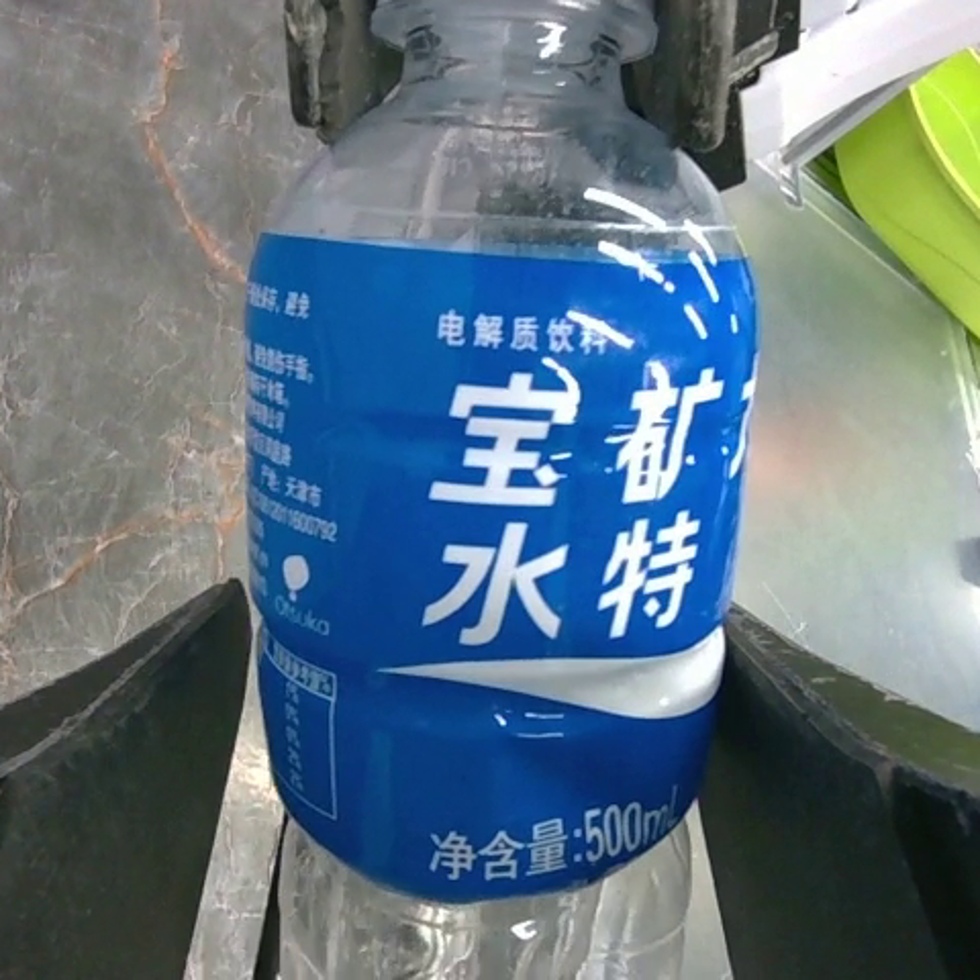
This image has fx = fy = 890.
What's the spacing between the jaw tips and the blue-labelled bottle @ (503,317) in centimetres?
approx. 7.9 cm
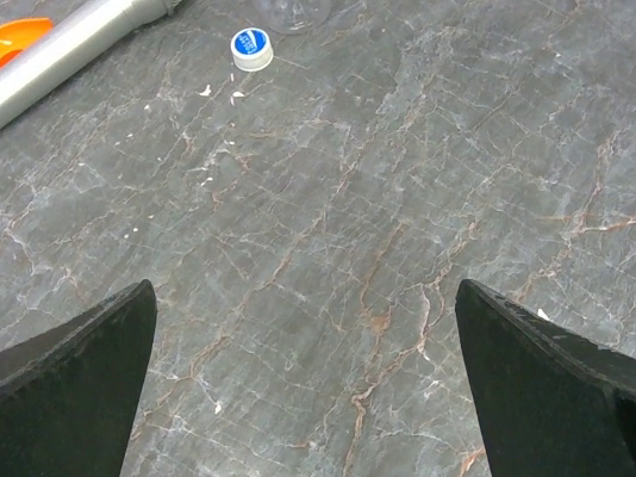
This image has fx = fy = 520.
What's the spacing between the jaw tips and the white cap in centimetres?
approx. 28.5 cm
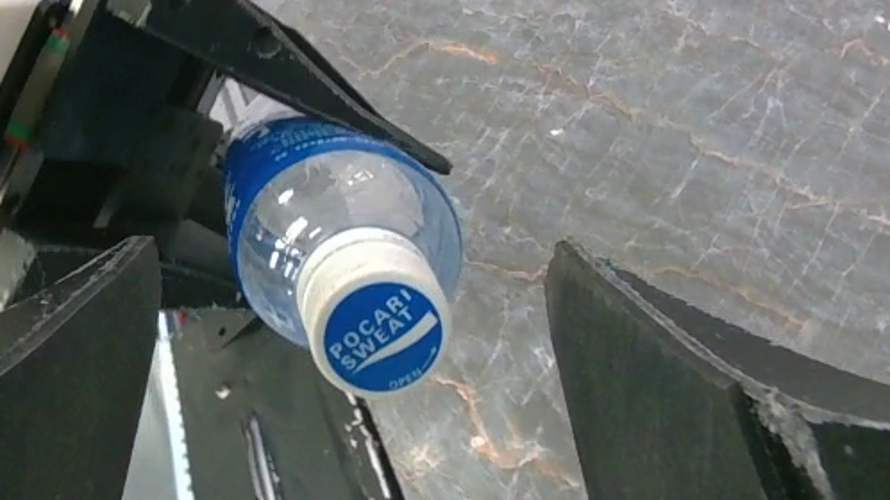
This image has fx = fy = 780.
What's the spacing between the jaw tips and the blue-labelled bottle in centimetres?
approx. 1.5 cm
